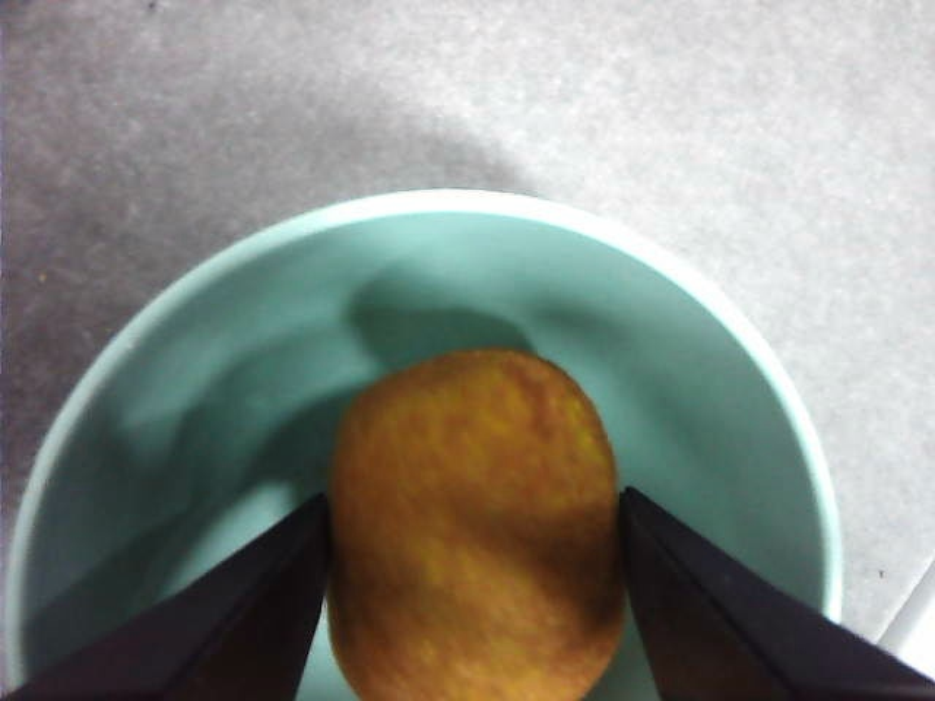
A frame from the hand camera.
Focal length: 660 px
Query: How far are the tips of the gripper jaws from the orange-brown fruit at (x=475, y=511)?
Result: 24 mm.
